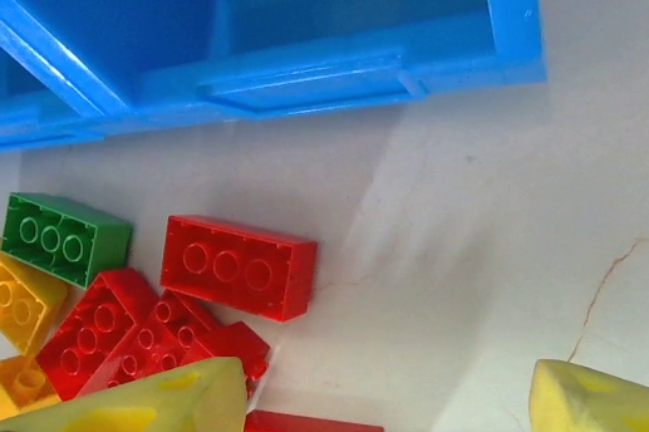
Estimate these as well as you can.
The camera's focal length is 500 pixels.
**Question:** If the photo were flipped horizontally, which side would the long red lego near 101,325 be on, right or left?
**Answer:** right

**Question:** Should a rope on the green brick near 70,240 be pulled rightwards to centre it in the frame?
**Answer:** yes

**Question:** Sliding a ruler held flat across the picture from its bottom edge upward, which of the long red lego near 101,325 or the green brick near 70,240 does the ruler reach first?
**Answer:** the long red lego

